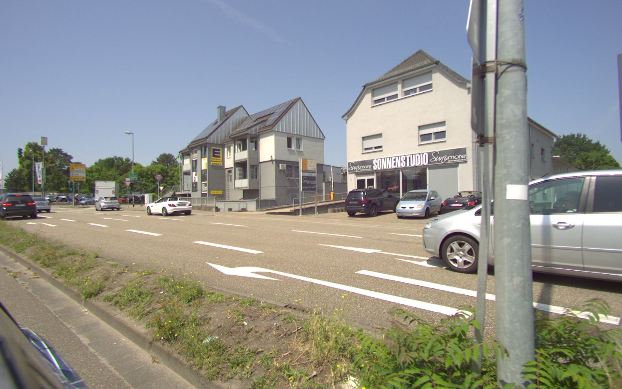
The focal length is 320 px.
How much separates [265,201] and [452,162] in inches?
733

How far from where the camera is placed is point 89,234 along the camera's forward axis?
1249 cm

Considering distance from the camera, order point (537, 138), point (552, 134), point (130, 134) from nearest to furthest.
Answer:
point (537, 138), point (552, 134), point (130, 134)

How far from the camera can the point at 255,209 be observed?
107ft

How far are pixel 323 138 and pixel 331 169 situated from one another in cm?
805

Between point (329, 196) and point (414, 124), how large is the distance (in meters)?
18.4

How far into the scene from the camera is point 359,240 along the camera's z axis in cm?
935

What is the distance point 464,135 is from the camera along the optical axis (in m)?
20.0

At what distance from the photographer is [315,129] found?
38587 millimetres

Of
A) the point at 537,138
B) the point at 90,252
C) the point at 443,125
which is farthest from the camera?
the point at 537,138

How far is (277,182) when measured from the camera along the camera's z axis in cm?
3440

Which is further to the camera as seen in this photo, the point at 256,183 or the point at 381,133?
the point at 256,183

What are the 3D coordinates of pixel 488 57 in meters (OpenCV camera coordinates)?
(0.81, -0.58, 1.43)

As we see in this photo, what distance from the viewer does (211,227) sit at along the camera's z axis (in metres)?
13.9

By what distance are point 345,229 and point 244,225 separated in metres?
5.19

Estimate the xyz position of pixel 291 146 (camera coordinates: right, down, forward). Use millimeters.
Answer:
(-1663, -5098, 36079)

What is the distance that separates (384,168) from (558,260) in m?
20.1

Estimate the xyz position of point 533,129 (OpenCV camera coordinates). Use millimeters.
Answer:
(21471, -5893, 30514)

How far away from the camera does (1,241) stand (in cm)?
984

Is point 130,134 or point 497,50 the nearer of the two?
point 497,50

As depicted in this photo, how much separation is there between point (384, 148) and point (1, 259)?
21565 millimetres

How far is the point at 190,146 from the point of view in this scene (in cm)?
4299

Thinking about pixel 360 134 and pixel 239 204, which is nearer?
pixel 360 134
